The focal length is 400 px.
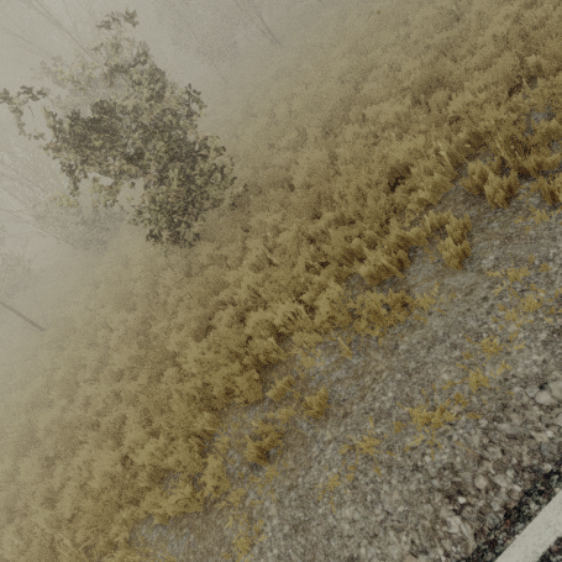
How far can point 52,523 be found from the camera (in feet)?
20.4

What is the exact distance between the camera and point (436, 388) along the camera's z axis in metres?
4.05

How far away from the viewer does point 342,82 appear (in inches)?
481

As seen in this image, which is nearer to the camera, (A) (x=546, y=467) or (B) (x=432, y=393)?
(A) (x=546, y=467)

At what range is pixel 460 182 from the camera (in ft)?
18.0

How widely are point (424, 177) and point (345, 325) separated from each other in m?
2.54

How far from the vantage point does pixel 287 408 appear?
508 centimetres

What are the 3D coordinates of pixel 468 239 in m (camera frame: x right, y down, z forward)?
(2.36, -0.51, 5.10)

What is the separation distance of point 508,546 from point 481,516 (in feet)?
0.98

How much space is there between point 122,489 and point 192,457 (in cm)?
174

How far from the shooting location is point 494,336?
4049 mm

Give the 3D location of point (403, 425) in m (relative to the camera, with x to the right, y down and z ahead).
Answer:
(1.22, 1.47, 3.97)

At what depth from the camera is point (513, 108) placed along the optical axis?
241 inches

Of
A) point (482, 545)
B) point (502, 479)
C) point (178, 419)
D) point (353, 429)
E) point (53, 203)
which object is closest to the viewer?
point (482, 545)

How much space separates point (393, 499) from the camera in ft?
11.8

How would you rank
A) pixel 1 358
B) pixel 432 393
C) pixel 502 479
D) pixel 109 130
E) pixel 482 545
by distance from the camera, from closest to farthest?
pixel 482 545, pixel 502 479, pixel 432 393, pixel 109 130, pixel 1 358

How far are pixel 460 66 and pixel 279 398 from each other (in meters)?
7.34

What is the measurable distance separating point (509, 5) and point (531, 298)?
663cm

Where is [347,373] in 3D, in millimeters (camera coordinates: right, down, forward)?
(811, 1154, 4855)

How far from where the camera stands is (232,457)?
509 centimetres

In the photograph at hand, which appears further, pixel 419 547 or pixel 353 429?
pixel 353 429

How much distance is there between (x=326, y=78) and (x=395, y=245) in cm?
925

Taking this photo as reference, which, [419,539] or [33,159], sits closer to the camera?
[419,539]
